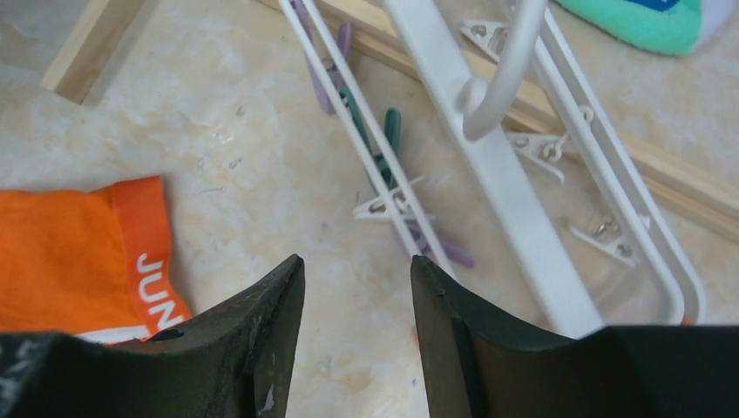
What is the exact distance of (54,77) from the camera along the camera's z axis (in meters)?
0.251

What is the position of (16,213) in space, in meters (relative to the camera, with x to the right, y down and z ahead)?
(-0.234, 0.001, 0.246)

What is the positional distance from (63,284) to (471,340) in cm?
28.6

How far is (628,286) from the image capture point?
0.258 meters

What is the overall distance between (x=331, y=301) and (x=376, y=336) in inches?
1.54

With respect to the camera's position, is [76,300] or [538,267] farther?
[76,300]

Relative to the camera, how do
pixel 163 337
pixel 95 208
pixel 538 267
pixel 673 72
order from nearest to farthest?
pixel 163 337 → pixel 538 267 → pixel 95 208 → pixel 673 72

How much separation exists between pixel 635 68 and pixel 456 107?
0.168m

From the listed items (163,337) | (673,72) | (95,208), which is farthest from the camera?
(673,72)

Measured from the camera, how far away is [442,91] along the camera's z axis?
204 mm

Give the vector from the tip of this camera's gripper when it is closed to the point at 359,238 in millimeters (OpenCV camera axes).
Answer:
(-3, -2, 114)

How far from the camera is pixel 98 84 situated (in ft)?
0.900

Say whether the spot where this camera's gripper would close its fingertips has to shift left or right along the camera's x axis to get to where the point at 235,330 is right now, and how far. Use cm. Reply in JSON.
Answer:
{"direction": "left", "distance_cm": 2.3}

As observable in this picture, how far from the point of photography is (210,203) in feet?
0.875

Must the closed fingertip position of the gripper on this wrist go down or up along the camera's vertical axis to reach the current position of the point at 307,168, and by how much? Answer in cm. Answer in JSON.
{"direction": "up", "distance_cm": 5.1}

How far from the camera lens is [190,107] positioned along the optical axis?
27.2cm

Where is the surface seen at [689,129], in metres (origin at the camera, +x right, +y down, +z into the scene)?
(0.229, -0.059, 0.266)

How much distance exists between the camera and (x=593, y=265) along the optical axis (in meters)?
0.260

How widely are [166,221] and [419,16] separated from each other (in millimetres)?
209

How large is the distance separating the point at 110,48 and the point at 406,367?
1.027 feet

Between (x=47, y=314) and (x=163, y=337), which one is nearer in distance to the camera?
(x=163, y=337)

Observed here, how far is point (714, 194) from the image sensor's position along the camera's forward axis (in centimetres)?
25.0

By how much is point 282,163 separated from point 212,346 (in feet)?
0.709

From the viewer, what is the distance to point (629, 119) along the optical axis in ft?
0.878

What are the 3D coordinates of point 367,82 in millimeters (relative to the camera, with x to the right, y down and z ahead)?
(-2, -93, 272)

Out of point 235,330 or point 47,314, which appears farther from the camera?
point 47,314

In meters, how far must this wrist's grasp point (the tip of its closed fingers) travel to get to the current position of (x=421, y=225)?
0.079
